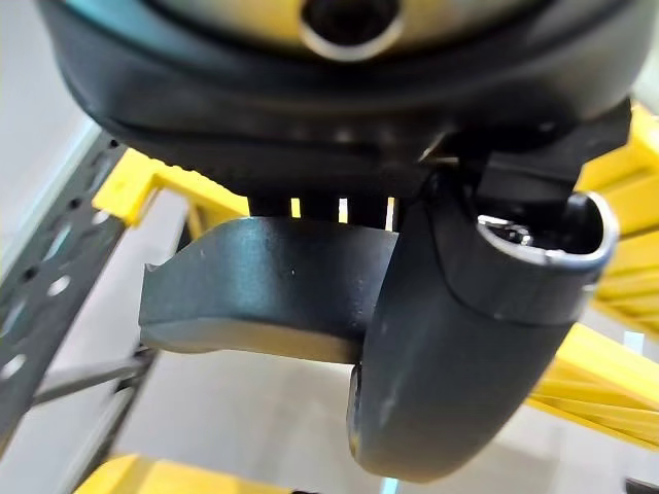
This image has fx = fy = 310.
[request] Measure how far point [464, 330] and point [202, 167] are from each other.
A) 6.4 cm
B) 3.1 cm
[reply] A) 6.4 cm
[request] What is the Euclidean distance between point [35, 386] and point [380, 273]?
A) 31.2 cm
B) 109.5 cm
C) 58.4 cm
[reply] A) 31.2 cm
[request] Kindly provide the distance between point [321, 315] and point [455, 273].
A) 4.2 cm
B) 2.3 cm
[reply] A) 4.2 cm
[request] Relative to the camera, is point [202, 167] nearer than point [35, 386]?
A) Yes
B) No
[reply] A) Yes
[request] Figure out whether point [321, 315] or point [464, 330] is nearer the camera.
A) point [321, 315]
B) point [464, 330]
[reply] B) point [464, 330]
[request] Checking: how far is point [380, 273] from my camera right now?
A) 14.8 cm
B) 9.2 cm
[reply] B) 9.2 cm
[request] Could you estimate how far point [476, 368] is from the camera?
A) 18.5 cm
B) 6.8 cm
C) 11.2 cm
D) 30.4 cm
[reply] B) 6.8 cm
